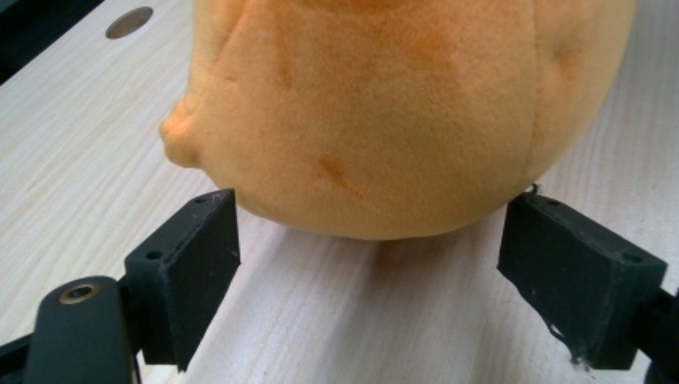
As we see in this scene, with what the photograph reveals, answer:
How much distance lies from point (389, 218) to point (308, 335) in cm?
6.9

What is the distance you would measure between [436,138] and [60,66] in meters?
0.380

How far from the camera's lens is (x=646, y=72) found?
151mm

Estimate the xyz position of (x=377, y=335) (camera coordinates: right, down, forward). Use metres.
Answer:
(0.013, 0.050, 0.122)

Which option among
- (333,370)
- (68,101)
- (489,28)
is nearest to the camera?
(489,28)

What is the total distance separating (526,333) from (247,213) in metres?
0.122

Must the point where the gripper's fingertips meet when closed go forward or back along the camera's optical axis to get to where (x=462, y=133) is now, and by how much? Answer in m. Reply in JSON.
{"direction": "back", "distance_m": 0.034}

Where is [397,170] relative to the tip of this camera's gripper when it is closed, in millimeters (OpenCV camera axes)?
(3, -12, -38)

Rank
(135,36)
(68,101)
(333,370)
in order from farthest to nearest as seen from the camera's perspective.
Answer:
(135,36) > (68,101) > (333,370)

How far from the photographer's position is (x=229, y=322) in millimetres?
138

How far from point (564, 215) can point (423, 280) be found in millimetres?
60

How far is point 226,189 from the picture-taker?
0.308 feet

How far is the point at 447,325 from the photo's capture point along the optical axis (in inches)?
4.64

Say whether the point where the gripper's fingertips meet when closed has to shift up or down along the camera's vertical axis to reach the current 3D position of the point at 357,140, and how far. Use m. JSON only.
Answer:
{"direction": "up", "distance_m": 0.019}

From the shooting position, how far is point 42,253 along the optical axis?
0.187 metres

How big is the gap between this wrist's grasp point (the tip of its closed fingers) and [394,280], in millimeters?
33

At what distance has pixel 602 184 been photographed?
0.130m

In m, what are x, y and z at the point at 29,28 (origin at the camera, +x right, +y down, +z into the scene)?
(-0.909, -0.482, 1.014)

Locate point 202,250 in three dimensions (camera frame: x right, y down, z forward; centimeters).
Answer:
(-3.1, 1.3, 7.8)

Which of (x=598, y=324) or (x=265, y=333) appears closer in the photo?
(x=598, y=324)

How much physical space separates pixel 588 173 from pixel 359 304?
0.102 m

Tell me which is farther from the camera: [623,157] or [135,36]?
[135,36]

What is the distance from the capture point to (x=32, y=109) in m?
0.281

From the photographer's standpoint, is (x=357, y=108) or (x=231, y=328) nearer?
(x=357, y=108)

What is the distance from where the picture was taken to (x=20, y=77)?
0.322 m

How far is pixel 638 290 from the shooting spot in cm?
6.2

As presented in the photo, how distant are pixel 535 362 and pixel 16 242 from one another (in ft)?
0.859
